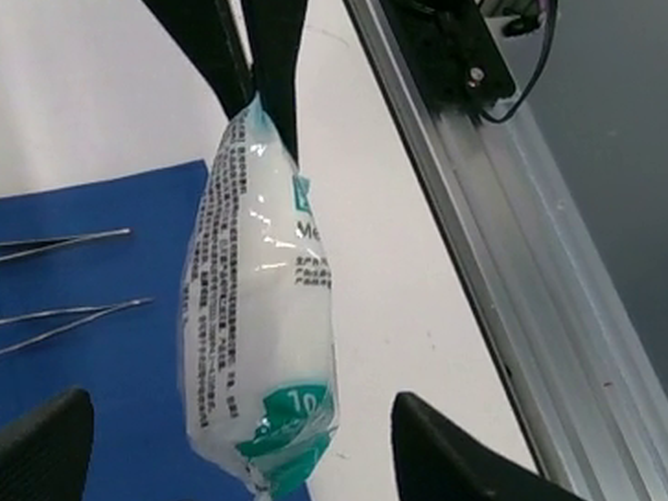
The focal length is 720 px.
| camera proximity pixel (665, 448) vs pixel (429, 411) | Pixel (429, 411). |
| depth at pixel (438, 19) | 528 mm. |
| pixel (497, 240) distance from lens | 476 mm. |
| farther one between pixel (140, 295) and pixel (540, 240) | Pixel (540, 240). |
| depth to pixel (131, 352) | 371 mm. |
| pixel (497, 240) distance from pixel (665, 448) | 161 mm. |
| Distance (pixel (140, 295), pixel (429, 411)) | 283 mm. |
